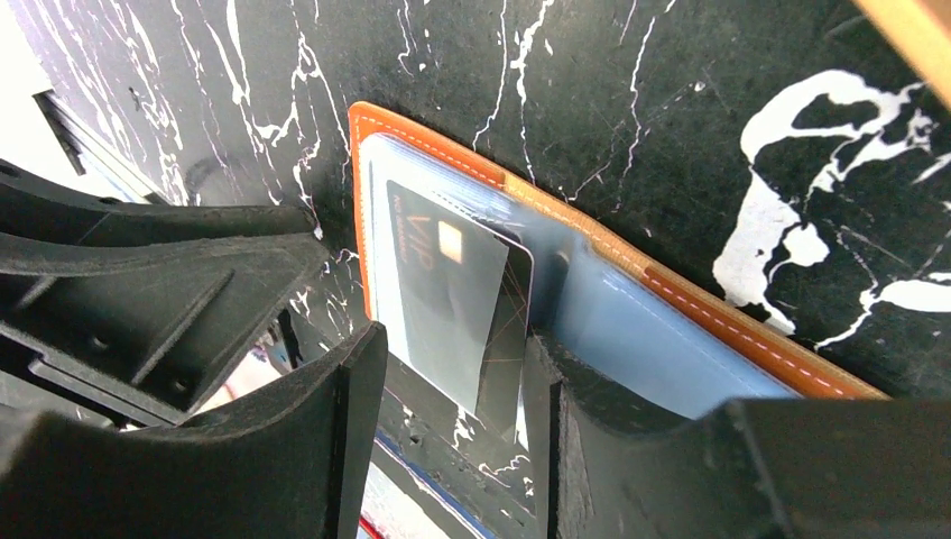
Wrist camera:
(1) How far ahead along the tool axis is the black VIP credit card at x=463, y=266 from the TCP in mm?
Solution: 6
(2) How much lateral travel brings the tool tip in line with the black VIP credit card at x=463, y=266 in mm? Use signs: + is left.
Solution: -4
